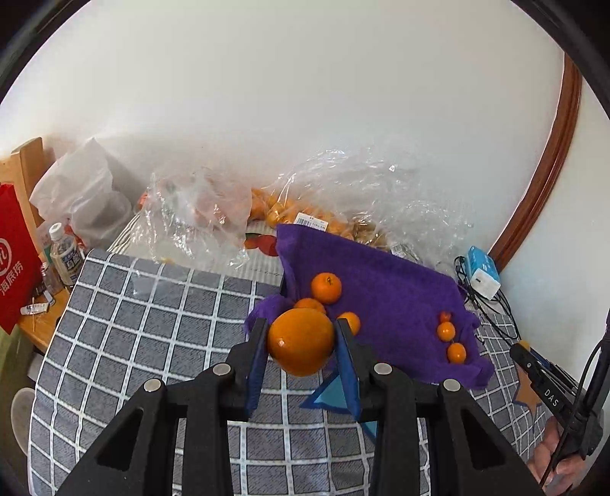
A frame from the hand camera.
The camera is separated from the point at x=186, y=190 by 31.4 cm.
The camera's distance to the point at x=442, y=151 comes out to 40.8 cm.
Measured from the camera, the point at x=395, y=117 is 37.0 cm away.
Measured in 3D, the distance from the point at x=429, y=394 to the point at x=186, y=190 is 36.8 cm.
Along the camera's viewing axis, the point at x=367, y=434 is 19.8 cm out.
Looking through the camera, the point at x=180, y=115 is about 35.2 cm away.
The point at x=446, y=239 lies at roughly 46.2 cm from the camera.
